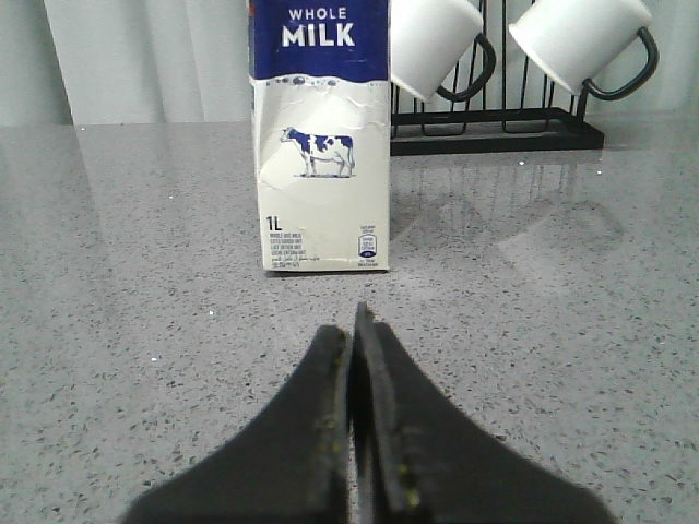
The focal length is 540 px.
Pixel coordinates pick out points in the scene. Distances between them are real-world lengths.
distance from the spot at [162, 182] to the spot at [502, 369]? A rough figure will do. Answer in a sentence. Answer: It comes to 36 cm.
Distance of the spot at [179, 473] from the lens? A rough figure will do. Tell me briefly. Answer: 19 cm.
Which one is farther, camera-wise: the spot at [470, 379] or the spot at [616, 215]? Answer in a sentence. Answer: The more distant is the spot at [616, 215].
Which has the larger depth value, the spot at [162, 182] or the spot at [70, 42]? Answer in a sentence. Answer: The spot at [70, 42] lies farther out.
Looking at this photo, what's the depth of the spot at [608, 219]? A rough figure will do. Tell me briefly. Answer: Around 38 cm.
Report the depth value at the spot at [502, 369]. A rough figure will do. Answer in a sentence. Answer: I'd estimate 24 cm.
